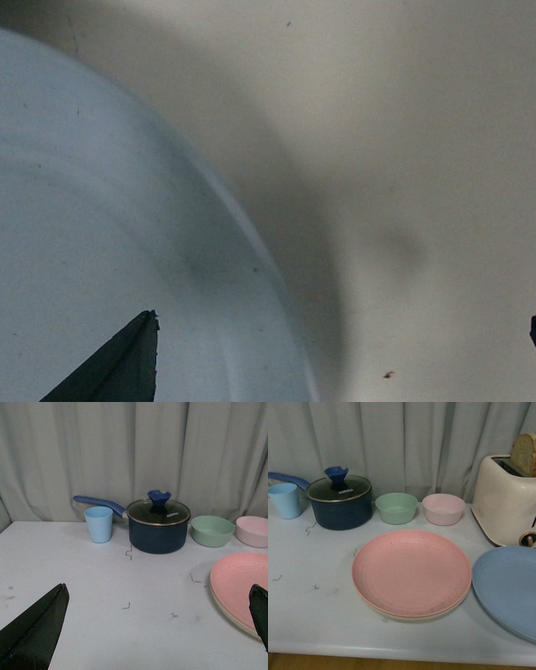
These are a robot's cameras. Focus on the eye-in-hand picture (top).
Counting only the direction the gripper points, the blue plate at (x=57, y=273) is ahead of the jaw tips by 3.5 cm.
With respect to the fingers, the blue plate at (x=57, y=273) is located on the left.
